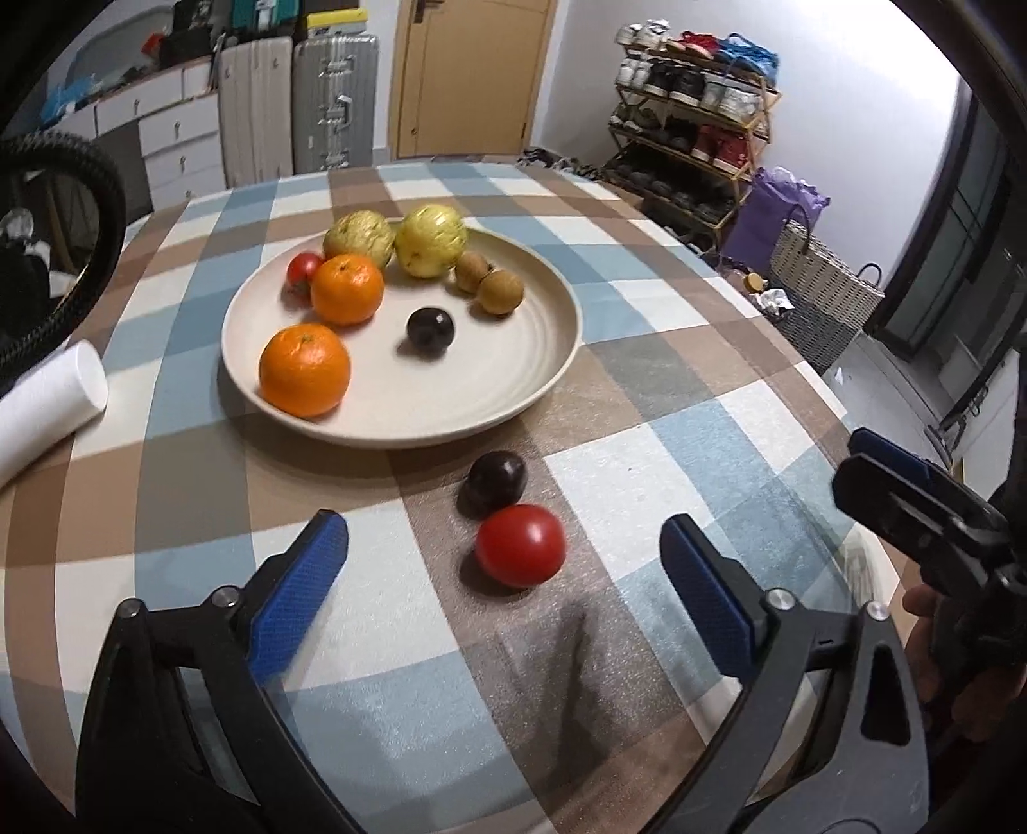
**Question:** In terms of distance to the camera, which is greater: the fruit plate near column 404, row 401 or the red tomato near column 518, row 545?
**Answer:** the fruit plate

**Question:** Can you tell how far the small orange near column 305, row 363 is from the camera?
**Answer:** approximately 14.5 cm

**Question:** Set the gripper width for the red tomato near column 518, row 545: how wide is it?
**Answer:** approximately 3.1 cm

